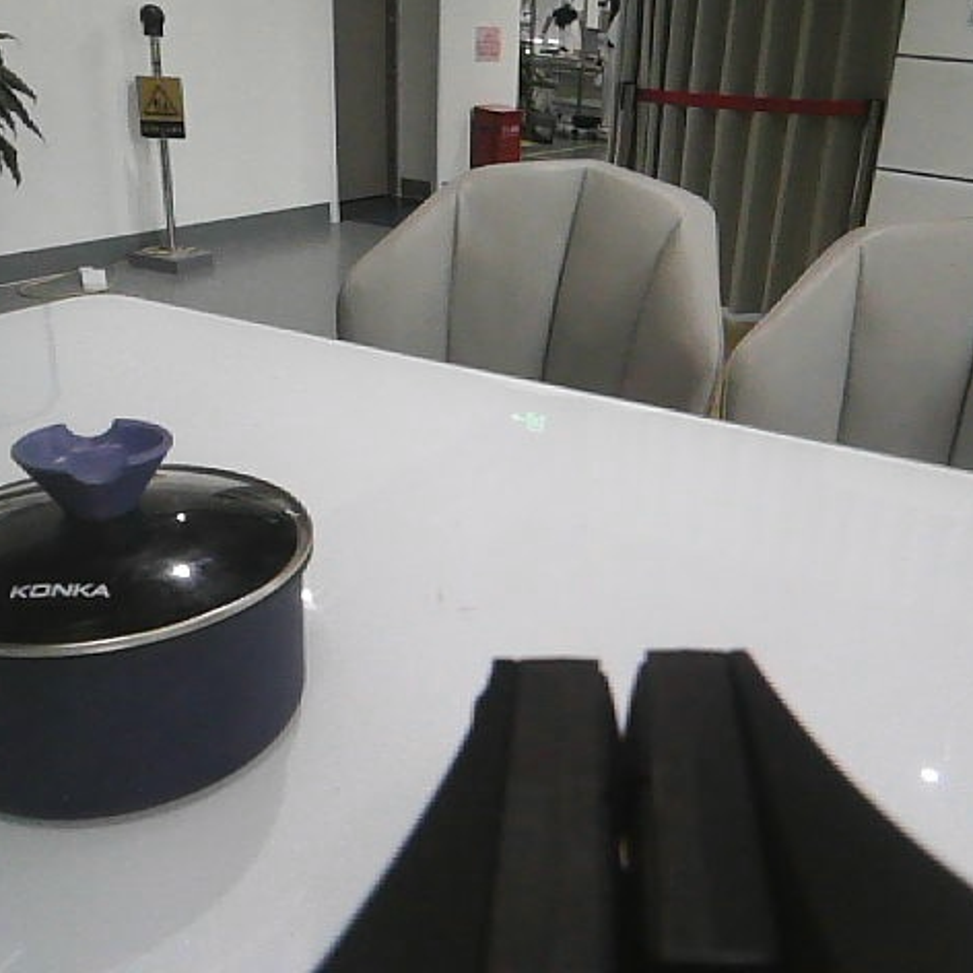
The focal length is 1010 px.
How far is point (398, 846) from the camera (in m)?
0.419
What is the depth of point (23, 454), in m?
0.420
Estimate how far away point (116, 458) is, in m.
0.430
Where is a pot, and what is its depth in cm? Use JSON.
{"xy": [124, 592], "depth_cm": 40.0}
